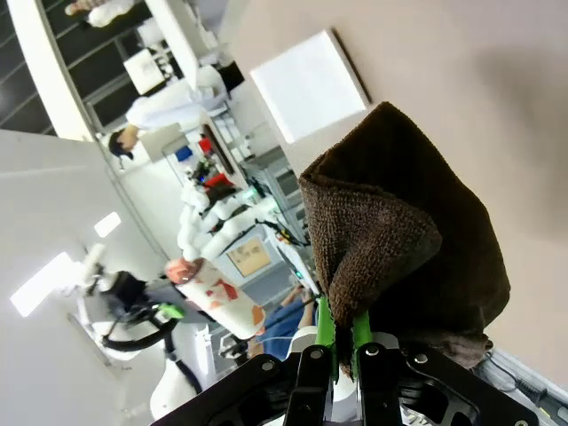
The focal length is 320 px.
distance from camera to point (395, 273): 113 mm
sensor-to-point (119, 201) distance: 4812 mm
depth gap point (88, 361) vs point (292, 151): 1293 mm
